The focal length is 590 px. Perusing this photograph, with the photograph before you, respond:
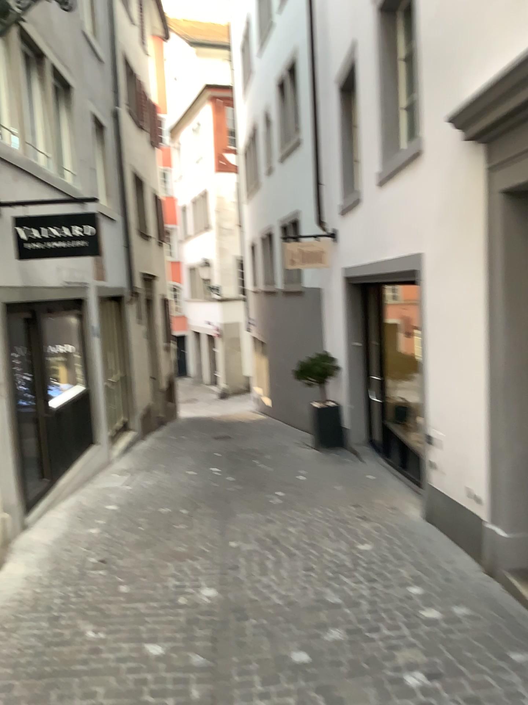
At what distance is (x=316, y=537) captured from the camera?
15.6 ft

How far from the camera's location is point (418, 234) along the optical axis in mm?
4652

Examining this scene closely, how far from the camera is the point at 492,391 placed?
11.9ft

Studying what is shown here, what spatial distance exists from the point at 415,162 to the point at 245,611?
11.4 ft

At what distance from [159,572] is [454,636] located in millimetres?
2056

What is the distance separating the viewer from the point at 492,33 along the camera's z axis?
10.9ft

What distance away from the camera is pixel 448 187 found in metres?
4.10

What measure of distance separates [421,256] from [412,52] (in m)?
1.58

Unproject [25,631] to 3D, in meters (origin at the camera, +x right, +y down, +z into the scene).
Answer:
(-1.37, 1.60, 3.36)

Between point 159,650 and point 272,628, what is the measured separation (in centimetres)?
63

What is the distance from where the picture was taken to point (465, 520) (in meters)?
4.25

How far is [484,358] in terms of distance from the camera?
3.71m

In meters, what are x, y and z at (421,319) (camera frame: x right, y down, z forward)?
(1.27, -0.25, 4.80)

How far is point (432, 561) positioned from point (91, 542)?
2.71 m

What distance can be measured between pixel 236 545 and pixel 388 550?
1.19 meters

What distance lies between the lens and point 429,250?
14.6 ft

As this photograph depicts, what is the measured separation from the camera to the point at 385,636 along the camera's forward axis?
3.11m

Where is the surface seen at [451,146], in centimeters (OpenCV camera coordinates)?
(127, -140, 403)
